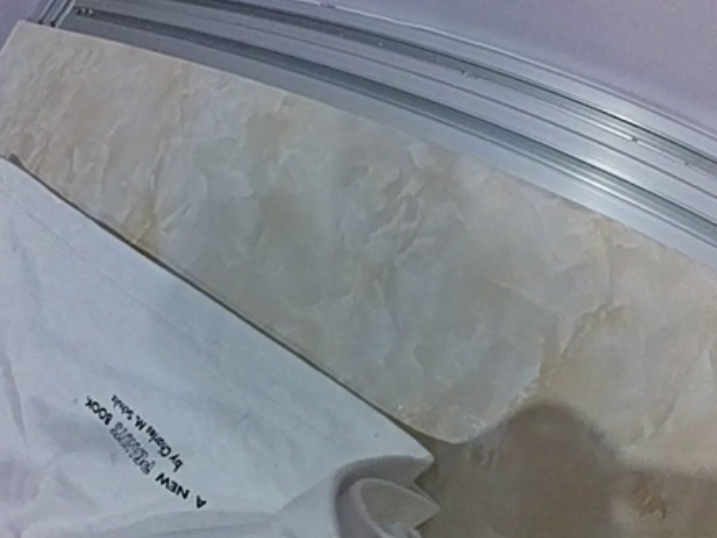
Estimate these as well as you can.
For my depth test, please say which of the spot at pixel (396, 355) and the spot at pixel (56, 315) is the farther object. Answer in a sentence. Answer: The spot at pixel (56, 315) is the more distant one.
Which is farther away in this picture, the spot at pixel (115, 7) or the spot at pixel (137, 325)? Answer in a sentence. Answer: The spot at pixel (115, 7) is deeper.
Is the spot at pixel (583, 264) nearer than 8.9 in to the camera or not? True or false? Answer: True
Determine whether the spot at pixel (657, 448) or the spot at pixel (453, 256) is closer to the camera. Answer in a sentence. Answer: The spot at pixel (657, 448) is closer.
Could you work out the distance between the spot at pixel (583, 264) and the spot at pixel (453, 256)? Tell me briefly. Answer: About 1.8 in apart.
